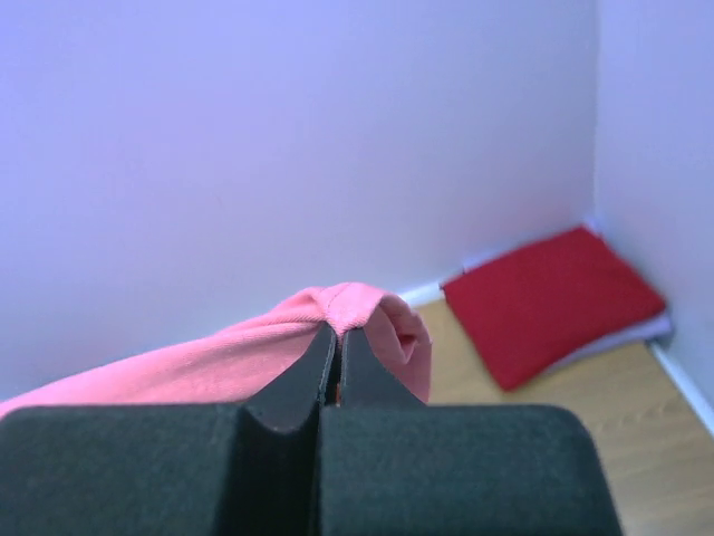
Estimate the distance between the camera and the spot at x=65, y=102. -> Roughly 50.6 cm.
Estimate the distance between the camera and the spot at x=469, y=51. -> Roughly 52.8 cm.
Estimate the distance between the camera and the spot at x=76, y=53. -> Roughly 47.1 cm.
